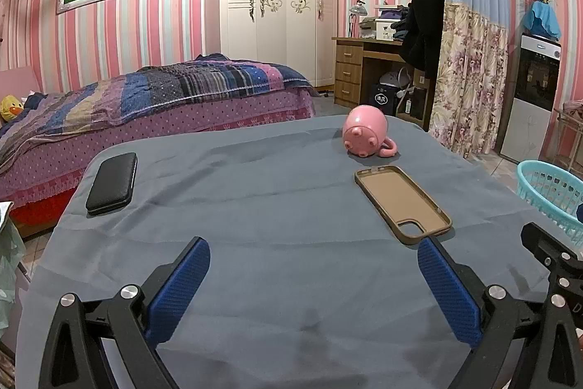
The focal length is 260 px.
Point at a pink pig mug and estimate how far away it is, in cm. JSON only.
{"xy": [366, 125], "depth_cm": 40.8}
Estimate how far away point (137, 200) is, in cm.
30.0
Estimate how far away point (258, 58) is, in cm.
256.1
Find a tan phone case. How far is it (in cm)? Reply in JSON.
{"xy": [393, 193], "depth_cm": 33.1}
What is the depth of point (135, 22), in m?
2.000
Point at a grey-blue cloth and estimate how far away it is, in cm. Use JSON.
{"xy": [313, 328], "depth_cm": 17.0}
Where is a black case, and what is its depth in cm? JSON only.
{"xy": [111, 190], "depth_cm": 29.2}
